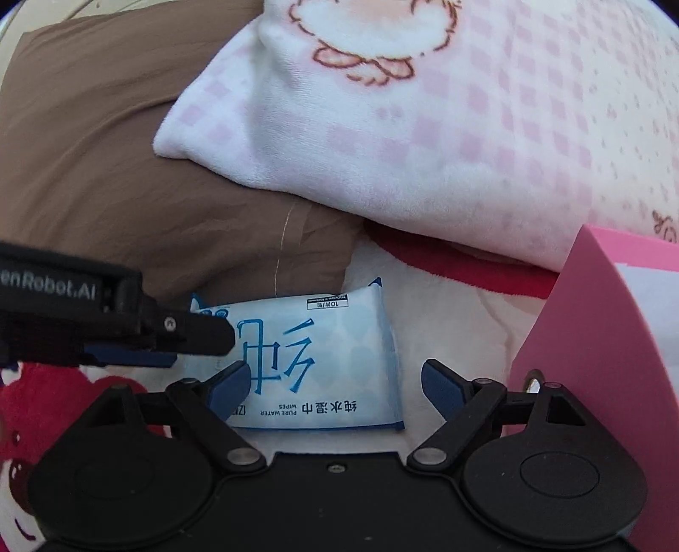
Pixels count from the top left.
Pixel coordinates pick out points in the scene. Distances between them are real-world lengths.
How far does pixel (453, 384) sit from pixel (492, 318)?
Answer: 10.7 cm
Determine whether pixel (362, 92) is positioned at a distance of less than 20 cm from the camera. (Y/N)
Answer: Y
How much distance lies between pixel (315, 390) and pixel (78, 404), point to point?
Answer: 17.1 cm
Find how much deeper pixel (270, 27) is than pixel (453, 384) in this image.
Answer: 3.1 cm
